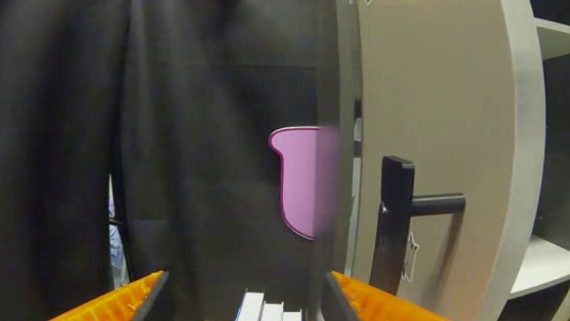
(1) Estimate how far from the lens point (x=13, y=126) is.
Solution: About 33 cm
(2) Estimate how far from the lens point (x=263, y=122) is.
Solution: About 68 cm
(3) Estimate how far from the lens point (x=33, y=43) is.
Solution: About 35 cm
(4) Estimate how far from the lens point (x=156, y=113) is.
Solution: About 65 cm
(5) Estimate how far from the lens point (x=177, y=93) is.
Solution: About 66 cm
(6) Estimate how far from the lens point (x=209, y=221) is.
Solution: About 72 cm
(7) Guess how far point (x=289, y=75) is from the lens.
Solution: About 66 cm
